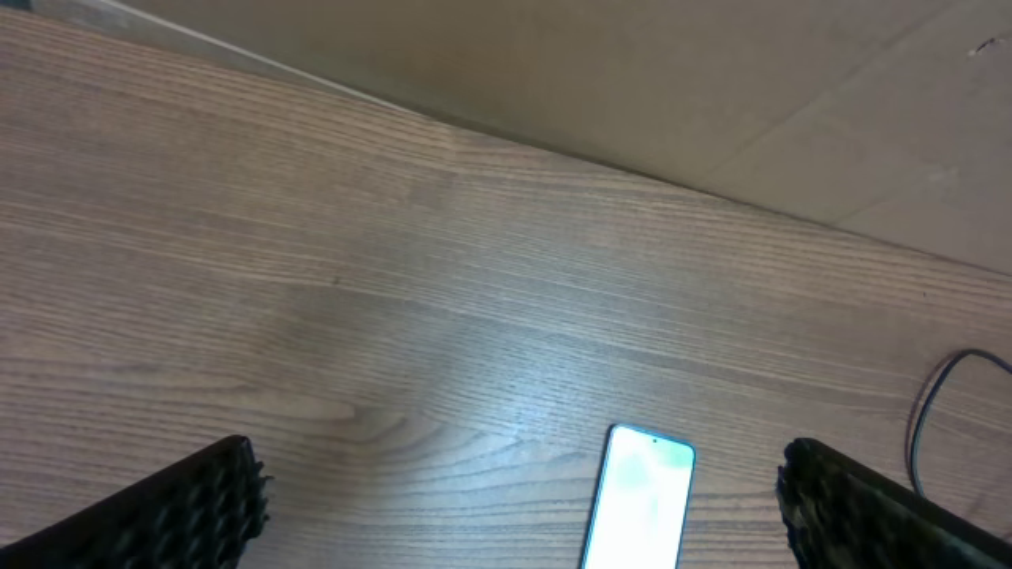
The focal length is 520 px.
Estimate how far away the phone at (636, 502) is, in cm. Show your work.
True size ~ 7.6 cm
Opposite edges: (596, 495), (686, 511)
Size in the image = sqrt((686 - 596)**2 + (511 - 495)**2) = 91 px
Depth = focal length * true size / size in the image = 520 * 7.6 / 91 = 43.4 cm
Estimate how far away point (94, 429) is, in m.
0.358
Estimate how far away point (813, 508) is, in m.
0.082
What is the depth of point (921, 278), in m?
0.515
